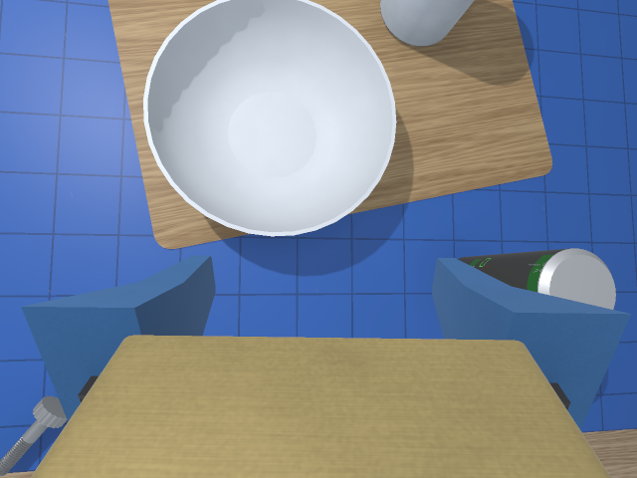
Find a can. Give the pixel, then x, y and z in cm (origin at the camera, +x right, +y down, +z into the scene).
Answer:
[552,274], at (13.9, 2.1, 23.4)

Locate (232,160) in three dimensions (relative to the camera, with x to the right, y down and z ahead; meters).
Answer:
(-0.074, -0.067, 0.338)

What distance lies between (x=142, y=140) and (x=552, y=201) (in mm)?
386

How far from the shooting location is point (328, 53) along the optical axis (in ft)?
1.098

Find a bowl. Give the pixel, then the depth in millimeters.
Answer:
(270,115), 348 millimeters

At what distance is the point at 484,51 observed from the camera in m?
0.392

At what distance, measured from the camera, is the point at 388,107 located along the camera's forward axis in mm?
315

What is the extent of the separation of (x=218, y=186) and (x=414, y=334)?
0.214 metres

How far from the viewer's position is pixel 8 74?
32.1 centimetres

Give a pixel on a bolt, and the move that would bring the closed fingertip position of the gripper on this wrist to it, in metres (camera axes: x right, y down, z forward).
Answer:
(46, 418), offset (-0.197, 0.117, 0.155)

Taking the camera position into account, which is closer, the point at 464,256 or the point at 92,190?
the point at 92,190

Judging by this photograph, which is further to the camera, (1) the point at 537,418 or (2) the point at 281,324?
(2) the point at 281,324

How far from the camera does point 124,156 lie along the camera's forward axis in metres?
0.330

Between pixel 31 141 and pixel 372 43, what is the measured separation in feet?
1.008

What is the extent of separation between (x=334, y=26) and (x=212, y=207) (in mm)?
175

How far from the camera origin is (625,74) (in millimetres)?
417

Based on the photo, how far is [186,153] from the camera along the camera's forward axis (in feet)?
1.032

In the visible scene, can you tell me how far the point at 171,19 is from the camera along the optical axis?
345 millimetres

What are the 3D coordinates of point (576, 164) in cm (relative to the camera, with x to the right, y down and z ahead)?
(26.0, -7.5, 39.8)

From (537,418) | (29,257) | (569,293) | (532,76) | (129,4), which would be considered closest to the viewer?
(537,418)
